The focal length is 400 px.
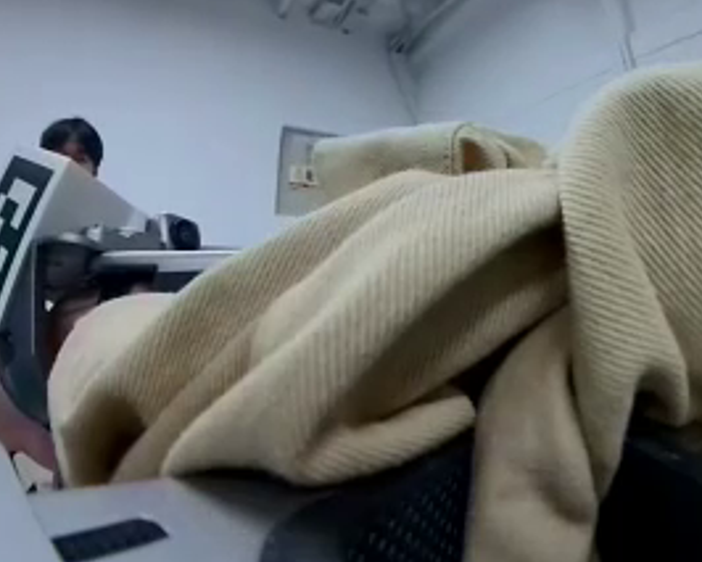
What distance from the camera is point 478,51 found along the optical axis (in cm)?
206.6

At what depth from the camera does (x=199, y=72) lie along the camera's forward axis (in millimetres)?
2320

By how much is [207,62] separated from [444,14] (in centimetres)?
150.0

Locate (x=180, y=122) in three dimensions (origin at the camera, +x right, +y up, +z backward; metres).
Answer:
(-1.006, 0.830, -2.310)

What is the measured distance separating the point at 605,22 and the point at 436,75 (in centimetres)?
136.9

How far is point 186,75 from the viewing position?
7.526 feet

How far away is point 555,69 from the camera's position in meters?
1.535

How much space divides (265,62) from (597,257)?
281.2 cm

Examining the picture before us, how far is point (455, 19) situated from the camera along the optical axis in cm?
226.9

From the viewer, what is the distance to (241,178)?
8.037 ft

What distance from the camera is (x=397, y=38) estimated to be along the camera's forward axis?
8.781ft

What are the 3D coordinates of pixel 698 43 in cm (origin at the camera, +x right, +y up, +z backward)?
(114.3, 85.2, -87.4)

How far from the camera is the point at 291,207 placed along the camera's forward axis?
2.557m

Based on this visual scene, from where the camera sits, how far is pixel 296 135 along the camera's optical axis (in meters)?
2.557

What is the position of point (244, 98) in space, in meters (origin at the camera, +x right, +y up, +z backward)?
(-0.699, 1.043, -2.430)
